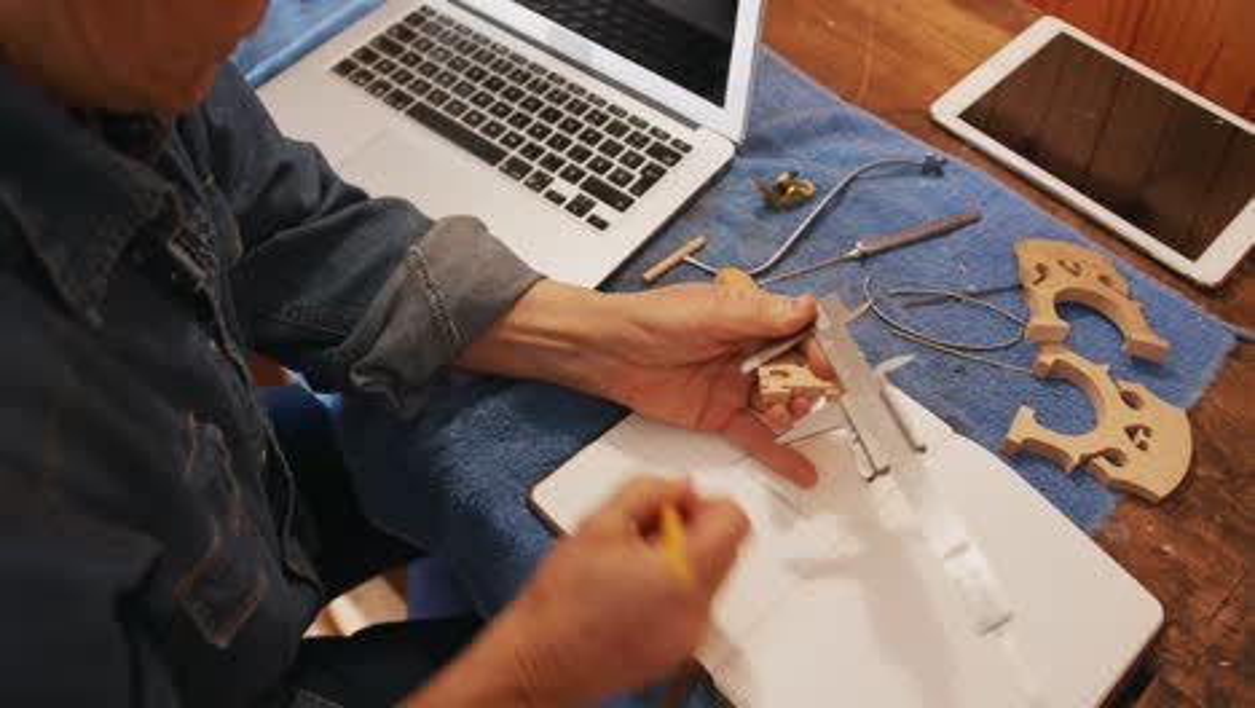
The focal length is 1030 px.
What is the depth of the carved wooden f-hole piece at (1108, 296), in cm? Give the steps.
Edge pixels: (1026, 324), (1169, 345)
True size parallel to the image plane ≈ 10.9 cm
Size in pixels = √((1169 − 1026)² + (345 − 324)²) = 145 px
Distance from the camera = focal length × true size ÷ size in pixels = 1030 × 10.9 ÷ 145 = 77.4 cm
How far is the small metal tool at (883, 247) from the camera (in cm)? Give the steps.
Edge pixels: (759, 279), (981, 216)
True size parallel to the image plane ≈ 18.3 cm
Size in pixels = √((981 − 759)² + (279 − 216)²) = 231 px
Distance from the camera = focal length × true size ÷ size in pixels = 1030 × 18.3 ÷ 231 = 81.6 cm
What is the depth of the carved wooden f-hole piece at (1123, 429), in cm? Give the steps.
Edge pixels: (1019, 407), (1187, 474)
True size parallel to the image plane ≈ 12.3 cm
Size in pixels = √((1187 − 1019)² + (474 − 407)²) = 181 px
Distance from the camera = focal length × true size ÷ size in pixels = 1030 × 12.3 ÷ 181 = 70.0 cm
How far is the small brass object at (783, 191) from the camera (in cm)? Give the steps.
Edge pixels: (762, 203), (815, 184)
True size parallel to the image plane ≈ 4.6 cm
Size in pixels = √((815 − 762)² + (203 − 184)²) = 56 px
Distance from the camera = focal length × true size ÷ size in pixels = 1030 × 4.6 ÷ 56 = 84.6 cm
